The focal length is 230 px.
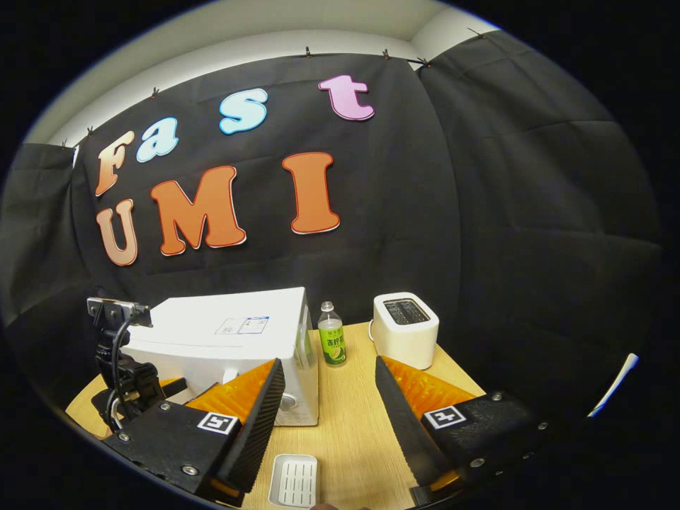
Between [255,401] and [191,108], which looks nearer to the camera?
[255,401]

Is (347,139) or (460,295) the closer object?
(347,139)

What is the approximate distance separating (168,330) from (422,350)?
529mm

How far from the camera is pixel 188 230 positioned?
66.0 centimetres

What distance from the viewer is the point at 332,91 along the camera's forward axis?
2.042ft

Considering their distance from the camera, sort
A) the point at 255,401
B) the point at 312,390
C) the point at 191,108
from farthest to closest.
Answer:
the point at 191,108 > the point at 312,390 > the point at 255,401

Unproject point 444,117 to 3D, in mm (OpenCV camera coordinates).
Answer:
(431, -623, 672)

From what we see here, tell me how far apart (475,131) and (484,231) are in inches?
16.36

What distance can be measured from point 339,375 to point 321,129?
0.837 meters

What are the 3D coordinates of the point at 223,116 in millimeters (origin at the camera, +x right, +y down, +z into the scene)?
(-412, -584, 597)

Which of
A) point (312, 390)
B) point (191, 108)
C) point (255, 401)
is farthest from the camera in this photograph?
point (191, 108)

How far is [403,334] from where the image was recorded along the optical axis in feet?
1.425

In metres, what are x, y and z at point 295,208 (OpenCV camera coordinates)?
(-0.140, -0.166, 0.690)

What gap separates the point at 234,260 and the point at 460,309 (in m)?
0.873

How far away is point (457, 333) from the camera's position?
80.6cm

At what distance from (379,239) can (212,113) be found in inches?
32.42

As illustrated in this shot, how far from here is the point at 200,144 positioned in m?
0.607

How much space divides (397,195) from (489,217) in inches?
13.09

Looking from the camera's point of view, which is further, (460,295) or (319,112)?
(460,295)

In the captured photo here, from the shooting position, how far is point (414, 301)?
563 millimetres

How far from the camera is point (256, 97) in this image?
596 mm

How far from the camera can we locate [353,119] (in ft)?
2.152

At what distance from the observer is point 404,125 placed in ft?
2.224
